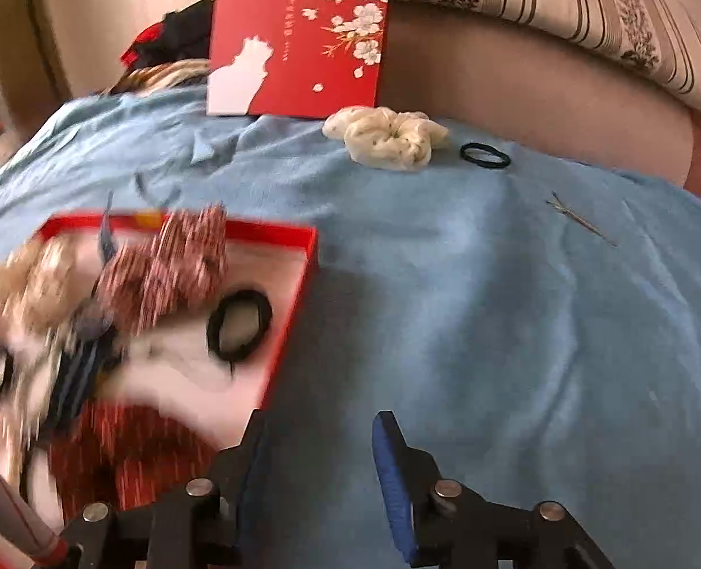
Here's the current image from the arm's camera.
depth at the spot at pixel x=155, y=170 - 329 millimetres
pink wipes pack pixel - pink wipes pack not found
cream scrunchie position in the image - x=385, y=138
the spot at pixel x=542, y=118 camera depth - 425 millimetres
